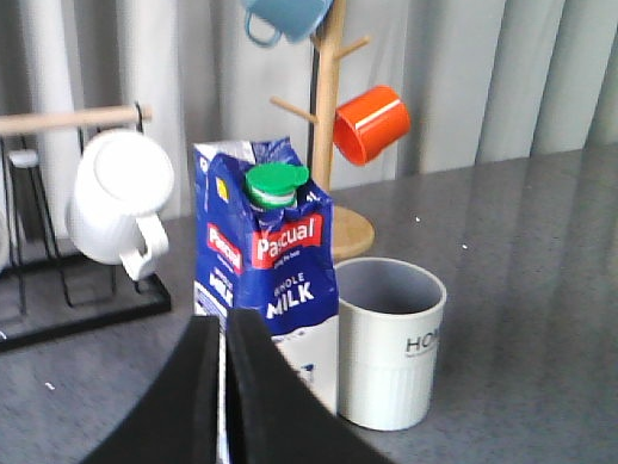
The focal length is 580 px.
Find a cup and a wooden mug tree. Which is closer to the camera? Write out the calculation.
Cup: pixel (391, 298), depth ≈ 44.6 cm
Wooden mug tree: pixel (353, 230), depth ≈ 67.9 cm
Compare the depths: 44.6 < 67.9
Closer to the camera: cup
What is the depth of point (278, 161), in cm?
34.7
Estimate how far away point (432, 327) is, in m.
0.39
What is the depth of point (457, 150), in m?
0.88
